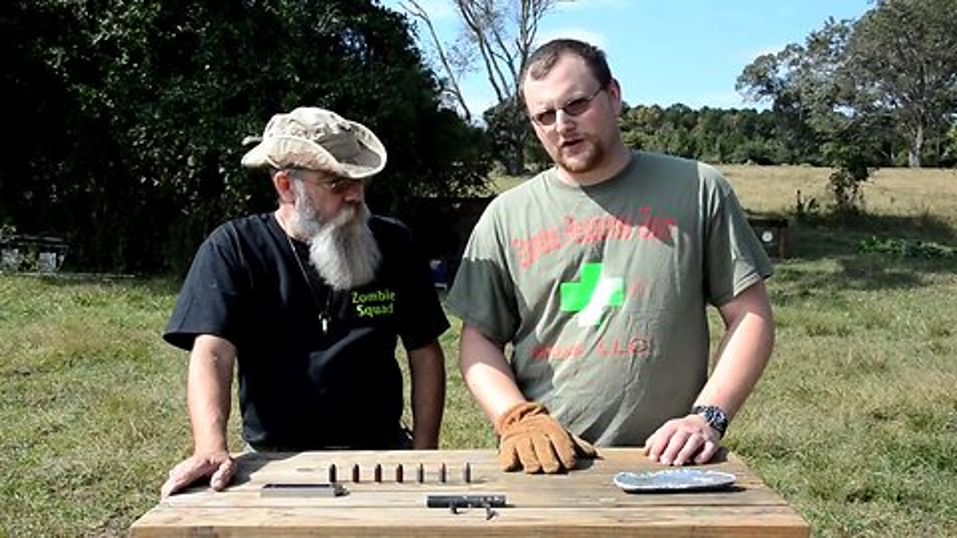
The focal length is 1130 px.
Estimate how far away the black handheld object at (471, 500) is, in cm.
237.1
